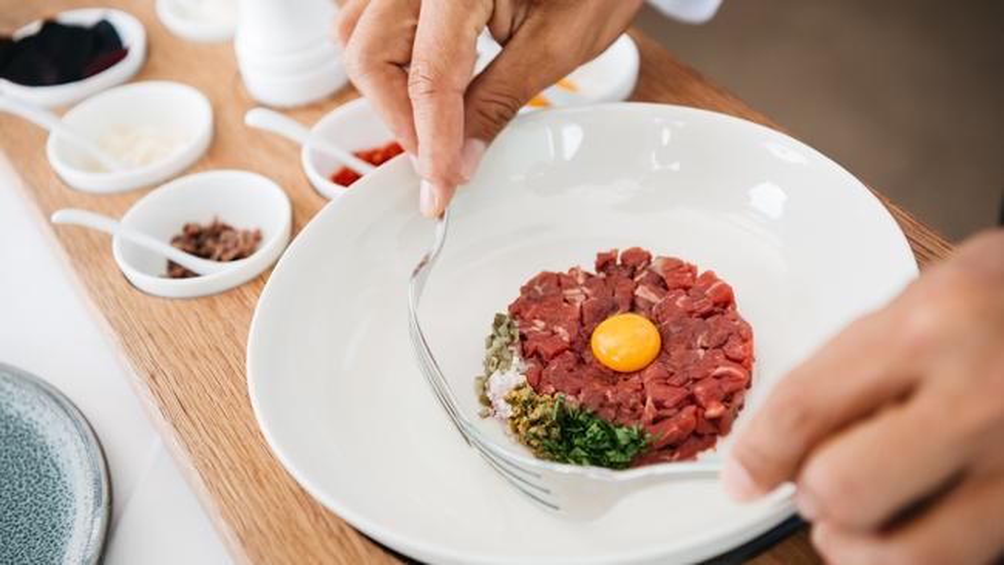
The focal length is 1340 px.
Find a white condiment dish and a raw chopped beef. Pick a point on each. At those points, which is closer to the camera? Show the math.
White condiment dish: at (204, 209), depth: about 67.6 cm
Raw chopped beef: at (669, 380), depth: about 55.4 cm
Compare the depths: 55.4 < 67.6
Answer: raw chopped beef
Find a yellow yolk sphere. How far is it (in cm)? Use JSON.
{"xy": [626, 341], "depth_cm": 56.9}
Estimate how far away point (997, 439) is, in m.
0.389
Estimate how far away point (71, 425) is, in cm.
59.4
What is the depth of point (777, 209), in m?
0.597
